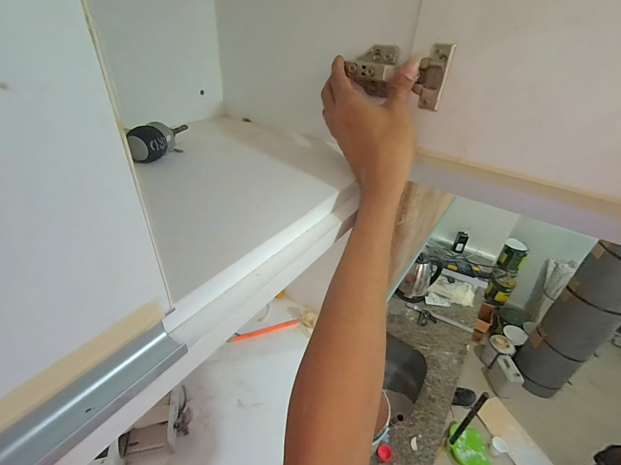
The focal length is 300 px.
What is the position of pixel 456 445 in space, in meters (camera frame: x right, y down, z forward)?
(0.889, 1.294, 1.846)

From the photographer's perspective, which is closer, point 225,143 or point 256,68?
point 225,143

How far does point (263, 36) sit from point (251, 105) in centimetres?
10.1

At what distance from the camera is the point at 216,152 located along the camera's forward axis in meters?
0.386

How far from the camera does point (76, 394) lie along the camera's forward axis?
0.143 metres

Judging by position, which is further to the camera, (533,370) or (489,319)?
(489,319)

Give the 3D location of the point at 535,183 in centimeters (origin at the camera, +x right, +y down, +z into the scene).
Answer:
(22.9, -5.0, 31.0)

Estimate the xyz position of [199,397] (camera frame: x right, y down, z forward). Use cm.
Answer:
(-17.7, 26.4, 48.4)

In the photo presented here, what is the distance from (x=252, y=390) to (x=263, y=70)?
0.515 metres

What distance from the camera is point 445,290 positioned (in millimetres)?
1630

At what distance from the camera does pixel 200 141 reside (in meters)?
0.413

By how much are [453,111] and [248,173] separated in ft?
0.770

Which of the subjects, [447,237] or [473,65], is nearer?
[473,65]

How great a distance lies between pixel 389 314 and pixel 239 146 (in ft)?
4.441

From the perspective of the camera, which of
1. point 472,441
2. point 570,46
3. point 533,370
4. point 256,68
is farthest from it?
point 533,370

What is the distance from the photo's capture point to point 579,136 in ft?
0.915

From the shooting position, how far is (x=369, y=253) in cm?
27.5

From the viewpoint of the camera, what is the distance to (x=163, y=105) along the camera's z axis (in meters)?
0.502

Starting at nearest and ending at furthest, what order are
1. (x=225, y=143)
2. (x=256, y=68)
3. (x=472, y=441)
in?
(x=225, y=143), (x=256, y=68), (x=472, y=441)

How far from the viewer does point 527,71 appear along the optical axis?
28.3cm

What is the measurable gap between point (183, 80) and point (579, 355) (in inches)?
107.05

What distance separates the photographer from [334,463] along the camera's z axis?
235 millimetres

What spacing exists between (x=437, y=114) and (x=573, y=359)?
8.311ft
